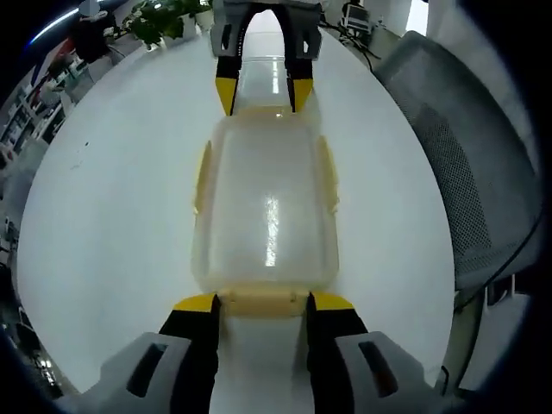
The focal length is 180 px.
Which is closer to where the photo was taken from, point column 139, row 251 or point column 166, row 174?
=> point column 139, row 251
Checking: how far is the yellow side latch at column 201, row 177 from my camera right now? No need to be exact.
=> approximately 6 inches
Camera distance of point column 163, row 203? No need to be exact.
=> approximately 6 inches
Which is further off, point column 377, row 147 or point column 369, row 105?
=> point column 369, row 105
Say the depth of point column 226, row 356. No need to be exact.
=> approximately 4 inches
